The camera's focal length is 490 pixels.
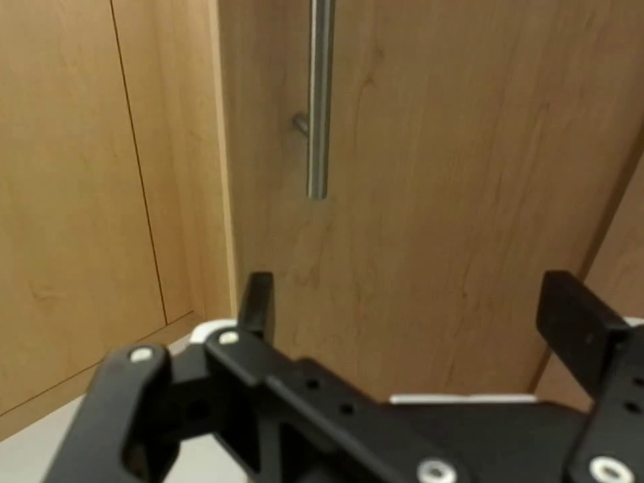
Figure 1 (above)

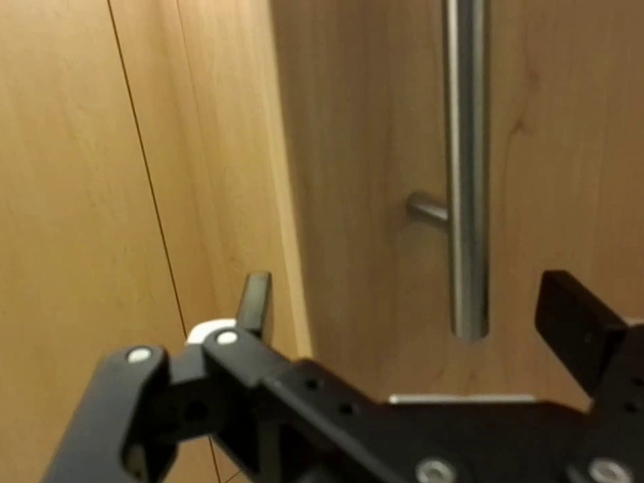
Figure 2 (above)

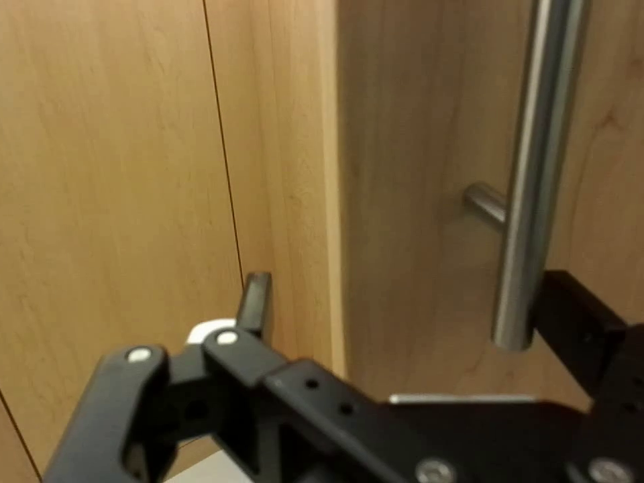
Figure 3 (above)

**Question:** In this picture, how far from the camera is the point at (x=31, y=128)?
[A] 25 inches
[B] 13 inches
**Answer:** [A] 25 inches

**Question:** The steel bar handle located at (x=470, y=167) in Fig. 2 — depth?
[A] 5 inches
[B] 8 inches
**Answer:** [A] 5 inches

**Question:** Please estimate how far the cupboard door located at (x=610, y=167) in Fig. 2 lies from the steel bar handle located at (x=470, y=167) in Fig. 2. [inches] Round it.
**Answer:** 4 inches

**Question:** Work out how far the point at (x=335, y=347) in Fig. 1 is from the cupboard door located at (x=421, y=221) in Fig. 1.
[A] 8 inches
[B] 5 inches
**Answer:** [B] 5 inches

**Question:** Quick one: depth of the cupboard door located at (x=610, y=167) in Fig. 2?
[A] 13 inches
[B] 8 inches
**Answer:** [B] 8 inches

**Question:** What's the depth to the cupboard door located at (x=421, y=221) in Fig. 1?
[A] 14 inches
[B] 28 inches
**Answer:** [A] 14 inches

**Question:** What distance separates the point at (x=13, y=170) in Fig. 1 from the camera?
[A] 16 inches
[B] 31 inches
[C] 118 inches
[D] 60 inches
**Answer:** [B] 31 inches

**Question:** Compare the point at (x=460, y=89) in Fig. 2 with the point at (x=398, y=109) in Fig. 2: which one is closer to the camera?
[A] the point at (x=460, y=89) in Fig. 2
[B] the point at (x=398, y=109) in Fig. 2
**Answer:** [A] the point at (x=460, y=89) in Fig. 2

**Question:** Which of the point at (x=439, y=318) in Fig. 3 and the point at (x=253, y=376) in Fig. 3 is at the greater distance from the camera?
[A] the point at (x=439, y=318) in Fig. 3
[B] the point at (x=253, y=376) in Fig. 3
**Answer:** [A] the point at (x=439, y=318) in Fig. 3

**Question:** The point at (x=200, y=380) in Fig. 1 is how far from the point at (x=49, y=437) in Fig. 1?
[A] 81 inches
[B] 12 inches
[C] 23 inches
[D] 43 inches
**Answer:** [D] 43 inches

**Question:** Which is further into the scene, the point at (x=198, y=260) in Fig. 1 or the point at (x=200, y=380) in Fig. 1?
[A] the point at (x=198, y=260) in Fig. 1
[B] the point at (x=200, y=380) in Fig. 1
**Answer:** [A] the point at (x=198, y=260) in Fig. 1

